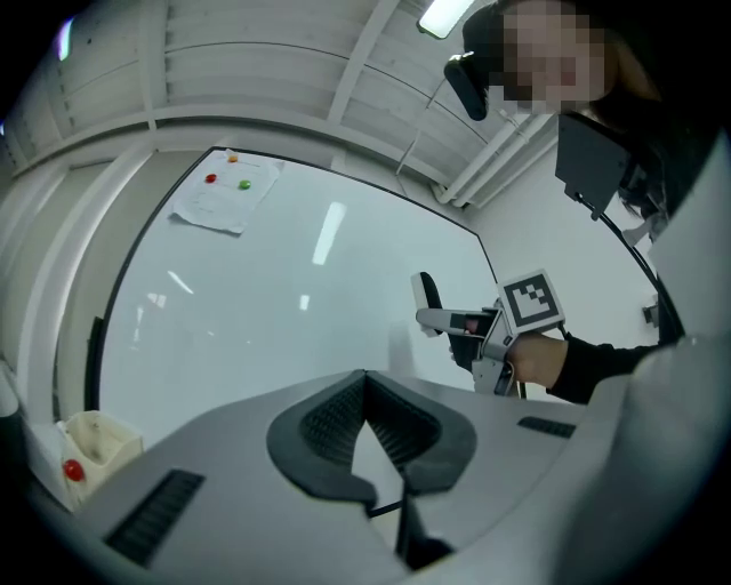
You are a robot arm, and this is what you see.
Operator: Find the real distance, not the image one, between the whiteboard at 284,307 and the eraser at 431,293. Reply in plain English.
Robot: Approximately 10.2 inches.
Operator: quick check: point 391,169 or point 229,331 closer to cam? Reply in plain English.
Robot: Point 229,331 is closer.
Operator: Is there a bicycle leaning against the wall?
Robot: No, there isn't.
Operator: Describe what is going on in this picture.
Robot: A person in dark sleeves is using a hand-held gripper to hold a small black and white block near a large whiteboard. A sheet of paper is held on the board by colored magnets, and another gripper's dark jaws fill the bottom of the view.
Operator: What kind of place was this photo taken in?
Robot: It is an indoor room with white walls, a white beamed ceiling and overhead lights.
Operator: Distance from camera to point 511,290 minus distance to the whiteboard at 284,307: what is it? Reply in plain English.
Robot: Around -5.0 inches, I think.
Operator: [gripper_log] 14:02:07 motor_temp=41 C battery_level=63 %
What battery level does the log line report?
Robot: 63 %
